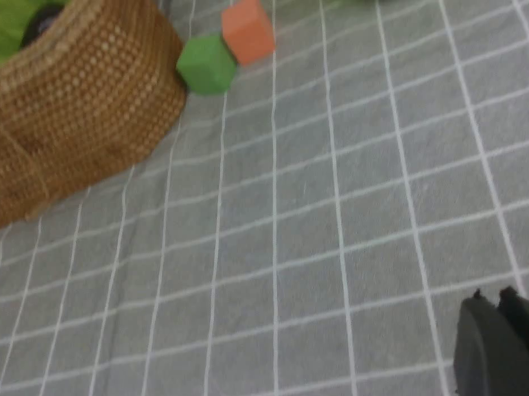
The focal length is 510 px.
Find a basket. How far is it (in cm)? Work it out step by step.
Pixel: (50, 113)
Endpoints: (10, 58), (98, 181)
Size in pixels = √((98 − 10)² + (181 − 58)²) = 151 px
Actual size ≈ 13.0 cm
Depth = focal length × actual size / size in pixels = 510 × 13.0 / 151 = 43.9 cm
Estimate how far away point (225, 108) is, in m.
0.46
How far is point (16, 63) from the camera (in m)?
0.39
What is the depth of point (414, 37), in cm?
39.9
